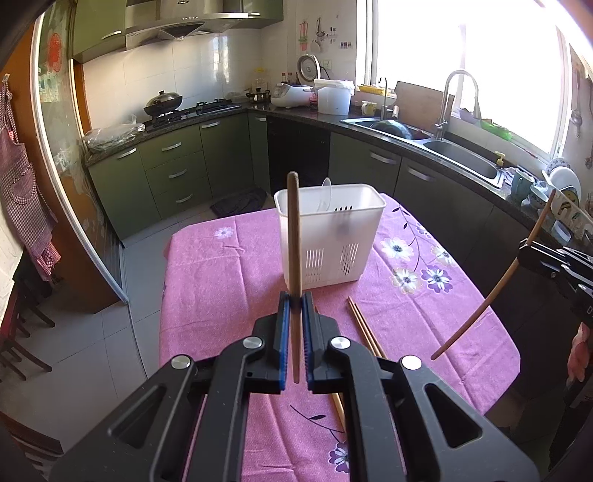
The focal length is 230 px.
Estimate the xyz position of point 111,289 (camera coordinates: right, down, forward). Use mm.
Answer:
(-1091, 276, 1011)

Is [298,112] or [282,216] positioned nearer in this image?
[282,216]

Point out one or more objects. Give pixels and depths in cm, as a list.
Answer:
- white utensil holder [330, 237]: 30.0 cm

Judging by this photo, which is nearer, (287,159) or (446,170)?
(446,170)

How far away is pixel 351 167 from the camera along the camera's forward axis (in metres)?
1.021

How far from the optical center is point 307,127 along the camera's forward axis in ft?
3.710

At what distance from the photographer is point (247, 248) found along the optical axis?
45.4 cm

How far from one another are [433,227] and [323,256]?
691 mm

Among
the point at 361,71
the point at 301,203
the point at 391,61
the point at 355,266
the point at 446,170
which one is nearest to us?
the point at 301,203

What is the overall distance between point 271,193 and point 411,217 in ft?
4.633

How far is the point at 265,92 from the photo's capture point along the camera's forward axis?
168.6cm

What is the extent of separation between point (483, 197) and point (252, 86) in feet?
6.932

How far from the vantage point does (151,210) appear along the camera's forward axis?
1.502 m

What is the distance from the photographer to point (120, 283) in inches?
44.52

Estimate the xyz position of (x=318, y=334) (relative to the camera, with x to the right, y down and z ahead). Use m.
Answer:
(0.010, 0.036, 0.085)

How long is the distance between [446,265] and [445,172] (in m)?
0.428

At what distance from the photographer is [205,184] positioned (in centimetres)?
169.6

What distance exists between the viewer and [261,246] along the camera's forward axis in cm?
45.8
